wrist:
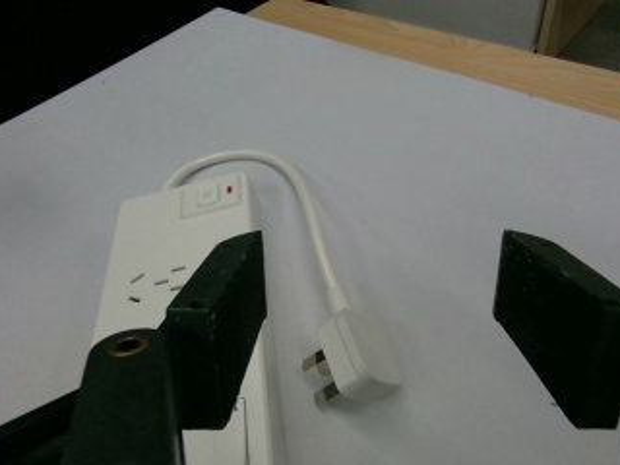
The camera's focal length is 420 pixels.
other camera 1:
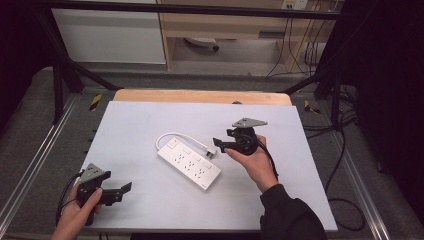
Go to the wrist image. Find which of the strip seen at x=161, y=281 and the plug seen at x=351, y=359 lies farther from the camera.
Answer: the strip
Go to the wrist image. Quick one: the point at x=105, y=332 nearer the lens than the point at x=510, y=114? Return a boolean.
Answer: true
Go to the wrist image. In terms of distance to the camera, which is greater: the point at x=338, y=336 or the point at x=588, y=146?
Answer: the point at x=588, y=146
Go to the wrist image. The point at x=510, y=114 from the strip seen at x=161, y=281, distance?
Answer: ~26.3 cm
